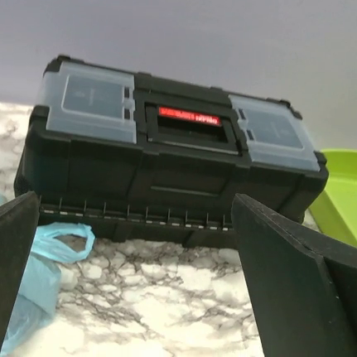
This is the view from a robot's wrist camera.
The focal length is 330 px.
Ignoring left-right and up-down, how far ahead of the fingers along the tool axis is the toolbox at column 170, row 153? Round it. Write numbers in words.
Seventeen centimetres.

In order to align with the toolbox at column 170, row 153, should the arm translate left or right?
Right.

